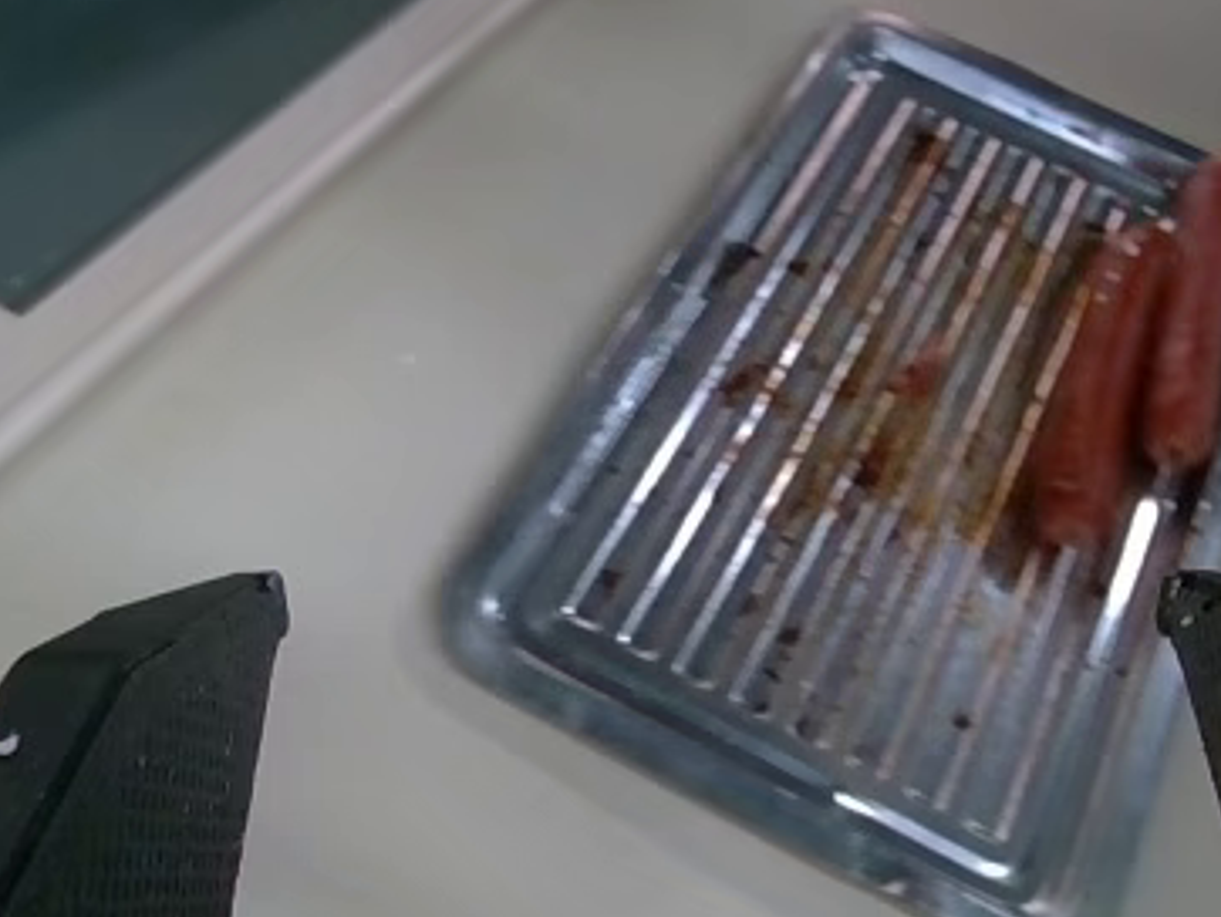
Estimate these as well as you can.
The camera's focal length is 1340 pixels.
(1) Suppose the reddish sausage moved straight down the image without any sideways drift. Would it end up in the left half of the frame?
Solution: no
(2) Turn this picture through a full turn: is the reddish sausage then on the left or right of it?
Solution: right
